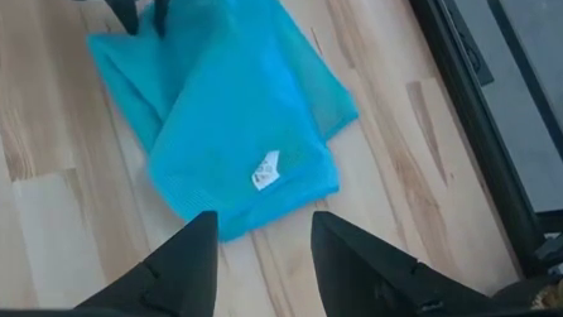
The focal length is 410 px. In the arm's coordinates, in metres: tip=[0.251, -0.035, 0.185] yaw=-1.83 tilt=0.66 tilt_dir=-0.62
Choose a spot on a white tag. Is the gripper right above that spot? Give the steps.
White tag: at (265, 172)
Spot straight below the gripper: (167, 246)
Error right in the image ≈ 0.072 m
Error up in the image ≈ 0.056 m
Image right, in the arm's axes = (cos(yaw), sin(yaw)) = (cos(-1.83), sin(-1.83)) = (-0.256, -0.967)
Image up, in the arm's axes = (-sin(yaw), cos(yaw)) = (0.967, -0.256)
Move = error right * image right + error up * image up = 0.072 * (-0.256, -0.967) + 0.056 * (0.967, -0.256) = (0.036, -0.084) m
Goal = tip + move = (0.251, -0.035) + (0.036, -0.084) = (0.287, -0.119) m
Length of the move = sqrt(0.036^2 + (-0.084)^2) = 0.091 m
Lined up (within 0.02 m)? 0.091 >= 0.02, so no
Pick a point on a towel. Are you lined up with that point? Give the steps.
Towel: at (227, 102)
Spot straight below the gripper: (167, 246)
Error right in the image ≈ 0.041 m
Error up in the image ≈ 0.110 m
Image right, in the arm's axes = (cos(yaw), sin(yaw)) = (cos(-1.83), sin(-1.83)) = (-0.256, -0.967)
Image up, in the arm's axes = (-sin(yaw), cos(yaw)) = (0.967, -0.256)
Move = error right * image right + error up * image up = 0.041 * (-0.256, -0.967) + 0.110 * (0.967, -0.256) = (0.096, -0.068) m
Goal = tip + move = (0.251, -0.035) + (0.096, -0.068) = (0.347, -0.103) m
Length of the move = sqrt(0.096^2 + (-0.068)^2) = 0.118 m
Lined up (within 0.02 m)? 0.118 >= 0.02, so no
